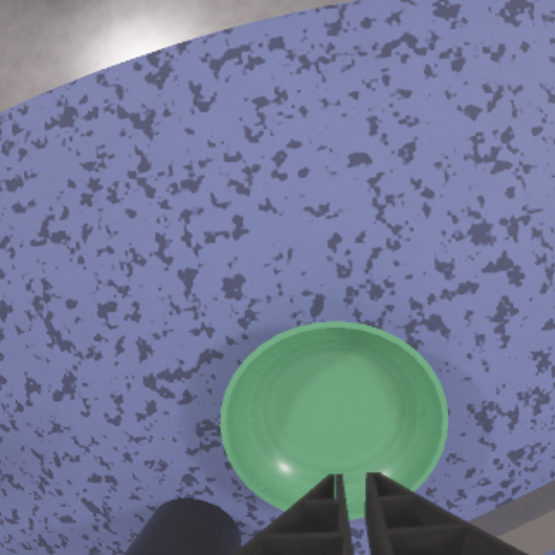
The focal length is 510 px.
| fingertip-to-block @ column 554, row 511 lateral offset | 14.0 centimetres right |
| fingertip plane to the block @ column 554, row 511 | 12.5 centimetres |
| the bowl @ column 333, row 412 or the spot at pixel column 131, row 469 nearest fingertips | The bowl @ column 333, row 412 |
| the spot at pixel column 214, row 349 fingertip range | 17.3 centimetres |
| TCP vertical move in camera frame for the block @ column 554, row 511 | Down |
